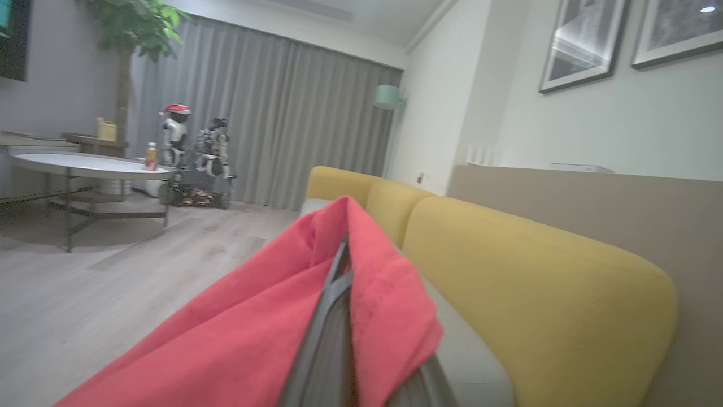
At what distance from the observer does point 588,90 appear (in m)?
1.25

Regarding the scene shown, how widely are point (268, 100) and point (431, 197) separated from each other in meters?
2.70

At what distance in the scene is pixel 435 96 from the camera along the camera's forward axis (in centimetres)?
234.2

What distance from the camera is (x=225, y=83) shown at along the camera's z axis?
3.23 m

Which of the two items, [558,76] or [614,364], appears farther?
[558,76]

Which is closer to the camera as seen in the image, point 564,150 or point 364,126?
point 564,150

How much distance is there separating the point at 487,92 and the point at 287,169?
8.144ft

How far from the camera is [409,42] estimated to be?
3.27 metres

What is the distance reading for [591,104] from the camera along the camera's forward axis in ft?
4.02

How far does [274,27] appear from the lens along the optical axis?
317.0 centimetres

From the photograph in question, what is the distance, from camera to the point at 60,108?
6.803 feet

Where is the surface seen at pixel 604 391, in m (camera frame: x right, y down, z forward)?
(0.549, 0.398, 0.593)

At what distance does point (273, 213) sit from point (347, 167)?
1.12 meters

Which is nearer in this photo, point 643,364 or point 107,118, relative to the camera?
point 643,364

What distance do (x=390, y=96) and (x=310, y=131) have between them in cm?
110.0

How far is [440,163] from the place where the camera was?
6.664 ft

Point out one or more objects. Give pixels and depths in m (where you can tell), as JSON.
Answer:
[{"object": "round table", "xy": [85, 164], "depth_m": 1.467}, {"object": "garment", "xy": [243, 334]}]

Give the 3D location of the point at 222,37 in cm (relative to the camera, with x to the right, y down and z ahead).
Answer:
(-162.4, -208.1, 314.9)
